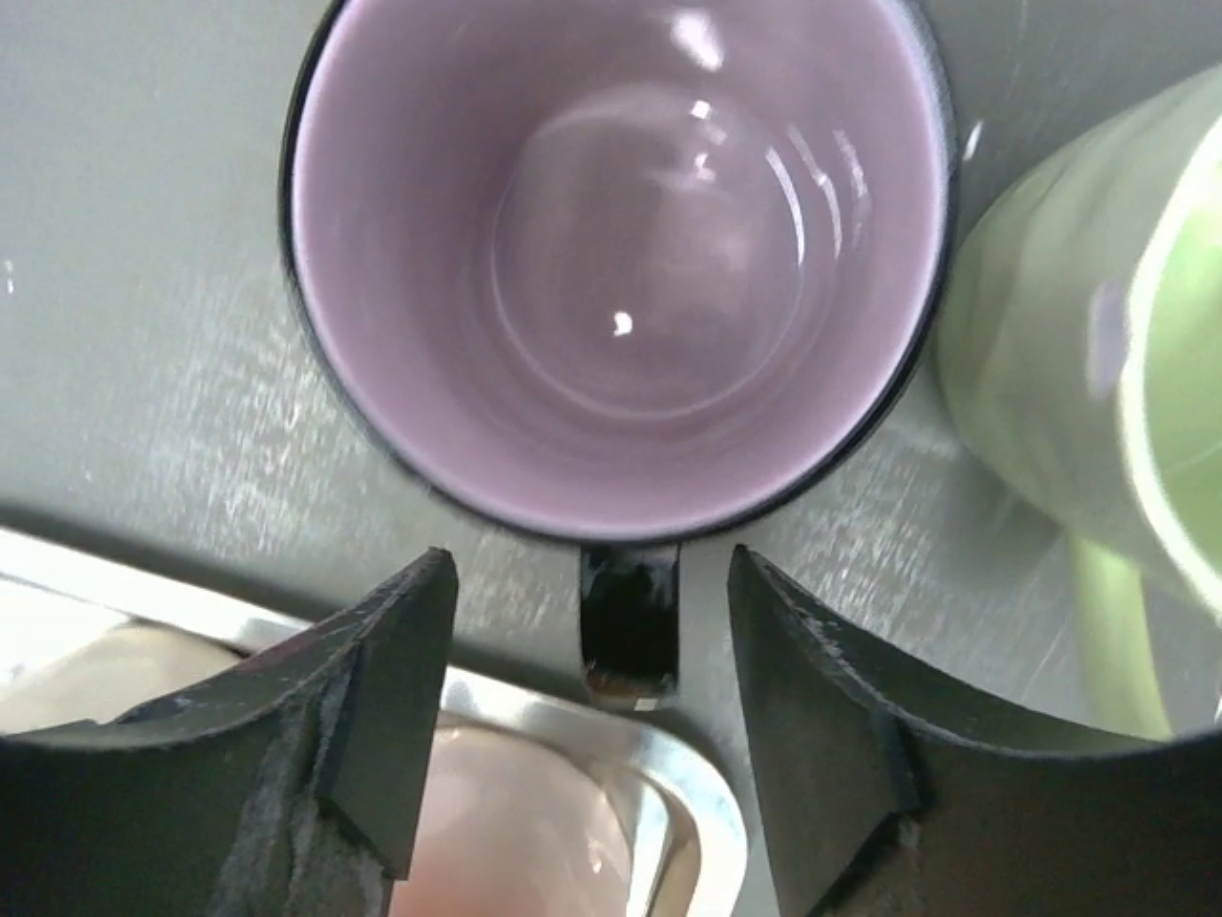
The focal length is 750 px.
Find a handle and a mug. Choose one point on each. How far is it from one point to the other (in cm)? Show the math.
Handle: at (1117, 654), depth ≈ 14.7 cm
Mug: at (613, 249), depth ≈ 17.5 cm
Offset in the image plane ≈ 13.3 cm
Depth offset = 17.5 - 14.7 = 2.8 cm
Distance = √(offset in the image plane² + depth offset²) = √(13.3² + 2.8²) = 13.6 cm
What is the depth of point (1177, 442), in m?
0.170
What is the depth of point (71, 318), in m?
0.195
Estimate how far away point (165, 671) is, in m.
0.193
